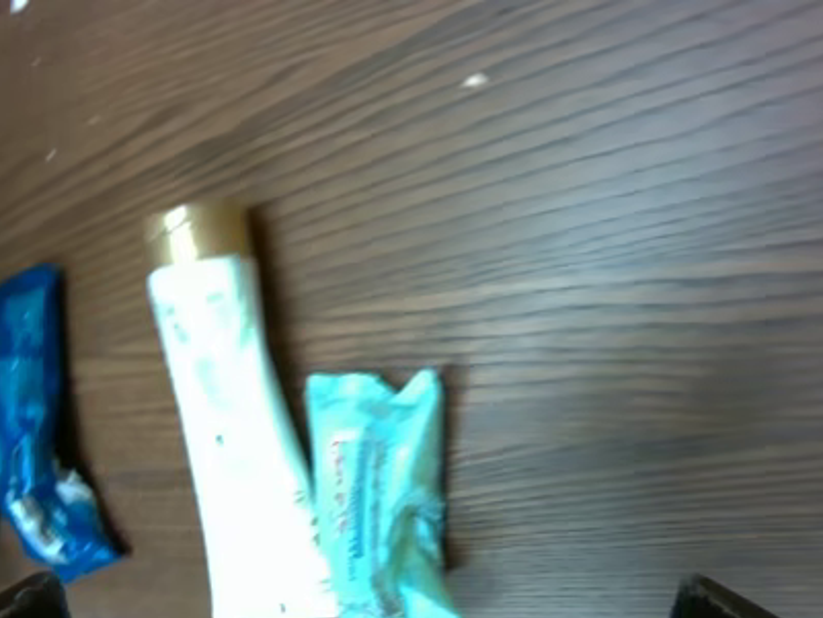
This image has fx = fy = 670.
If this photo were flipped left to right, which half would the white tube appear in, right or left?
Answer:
Right.
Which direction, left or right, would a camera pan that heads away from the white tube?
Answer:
Right.
